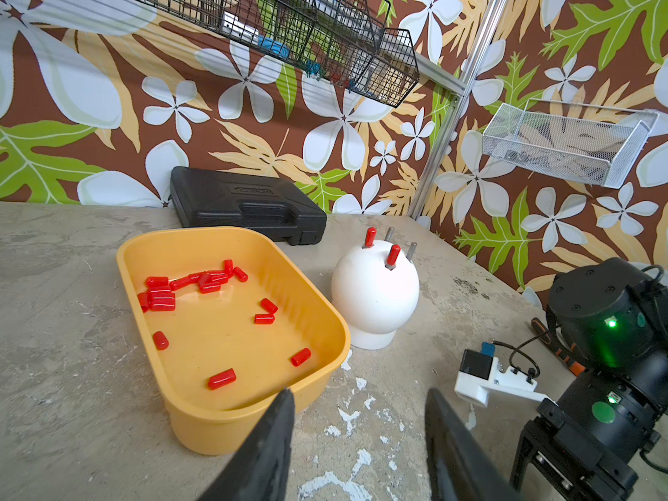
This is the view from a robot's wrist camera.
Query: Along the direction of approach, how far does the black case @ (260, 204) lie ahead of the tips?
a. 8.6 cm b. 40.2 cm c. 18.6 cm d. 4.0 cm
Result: b. 40.2 cm
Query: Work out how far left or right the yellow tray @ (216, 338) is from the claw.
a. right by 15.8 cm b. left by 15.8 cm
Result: b. left by 15.8 cm
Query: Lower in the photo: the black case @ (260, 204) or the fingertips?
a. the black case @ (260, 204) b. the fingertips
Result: b. the fingertips
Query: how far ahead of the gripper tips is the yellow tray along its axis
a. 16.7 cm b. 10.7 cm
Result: a. 16.7 cm
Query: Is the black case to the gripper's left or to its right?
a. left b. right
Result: a. left
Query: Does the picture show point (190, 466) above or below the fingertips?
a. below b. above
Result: a. below
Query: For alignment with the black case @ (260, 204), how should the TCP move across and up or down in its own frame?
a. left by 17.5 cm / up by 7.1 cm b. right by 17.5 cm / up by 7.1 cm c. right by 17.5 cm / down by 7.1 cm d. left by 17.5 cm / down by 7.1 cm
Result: d. left by 17.5 cm / down by 7.1 cm
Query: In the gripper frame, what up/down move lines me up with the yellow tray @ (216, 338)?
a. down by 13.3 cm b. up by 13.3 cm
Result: a. down by 13.3 cm
